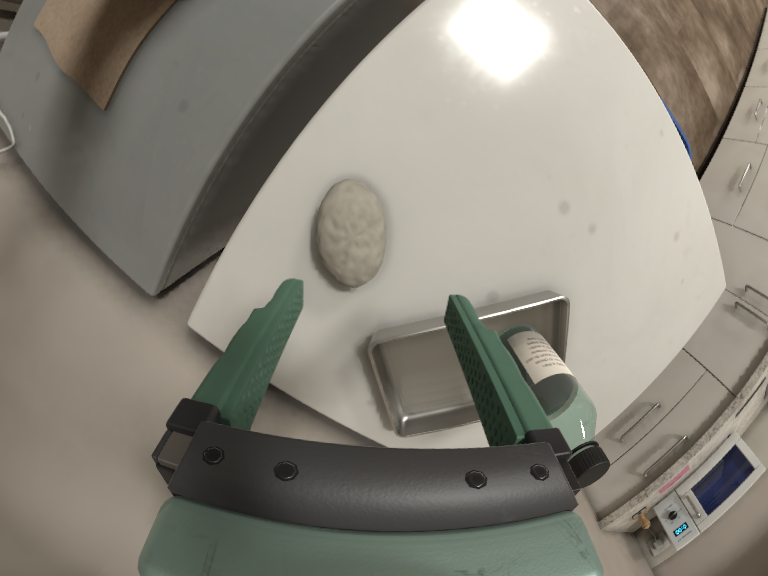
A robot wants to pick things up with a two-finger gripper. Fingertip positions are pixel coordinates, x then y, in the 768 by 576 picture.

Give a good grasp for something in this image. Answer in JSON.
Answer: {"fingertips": [[305, 230], [397, 232]]}

